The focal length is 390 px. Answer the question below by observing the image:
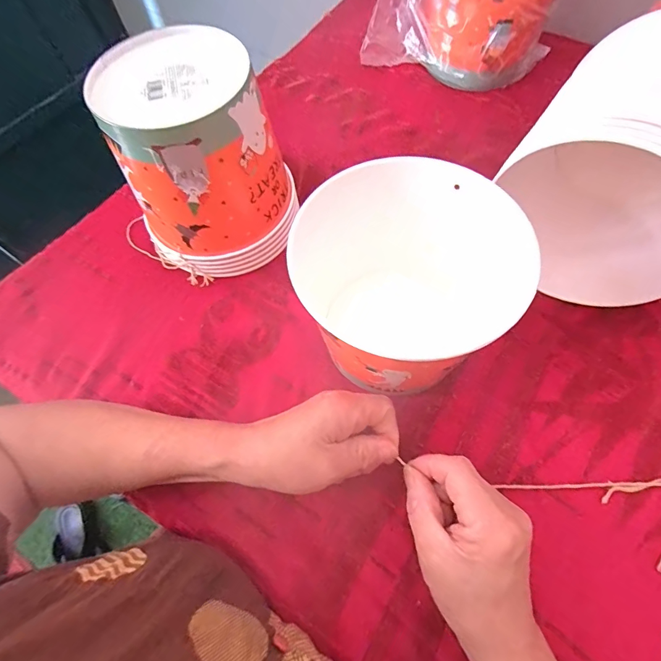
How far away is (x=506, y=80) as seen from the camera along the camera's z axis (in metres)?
0.53

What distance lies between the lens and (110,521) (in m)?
0.36

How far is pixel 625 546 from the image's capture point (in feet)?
0.96

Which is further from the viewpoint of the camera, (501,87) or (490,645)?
(501,87)

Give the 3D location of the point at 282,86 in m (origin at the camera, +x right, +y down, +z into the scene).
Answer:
(-0.068, -0.349, 0.555)

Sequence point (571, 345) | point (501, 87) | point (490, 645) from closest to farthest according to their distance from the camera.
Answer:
point (490, 645)
point (571, 345)
point (501, 87)

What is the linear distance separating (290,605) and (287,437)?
131mm

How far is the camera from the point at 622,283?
0.36 m

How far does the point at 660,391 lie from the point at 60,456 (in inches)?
19.17

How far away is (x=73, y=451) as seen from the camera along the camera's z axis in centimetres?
27.6

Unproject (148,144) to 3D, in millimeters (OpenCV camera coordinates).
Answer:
(-137, -140, 292)

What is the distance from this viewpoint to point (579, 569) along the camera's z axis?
290 millimetres

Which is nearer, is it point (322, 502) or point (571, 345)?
point (322, 502)

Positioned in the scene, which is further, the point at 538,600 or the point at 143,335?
the point at 143,335

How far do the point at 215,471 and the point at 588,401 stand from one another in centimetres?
31.4

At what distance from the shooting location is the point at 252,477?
0.859ft

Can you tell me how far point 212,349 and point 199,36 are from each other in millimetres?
277

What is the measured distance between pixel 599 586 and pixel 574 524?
0.04 metres

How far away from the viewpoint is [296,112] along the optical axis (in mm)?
529

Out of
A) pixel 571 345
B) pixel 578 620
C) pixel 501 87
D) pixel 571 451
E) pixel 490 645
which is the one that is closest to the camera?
pixel 490 645

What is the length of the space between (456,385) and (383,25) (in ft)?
1.68

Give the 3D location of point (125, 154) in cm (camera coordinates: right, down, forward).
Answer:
(-16.8, -14.4, 31.7)

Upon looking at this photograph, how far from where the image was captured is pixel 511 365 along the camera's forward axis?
354mm
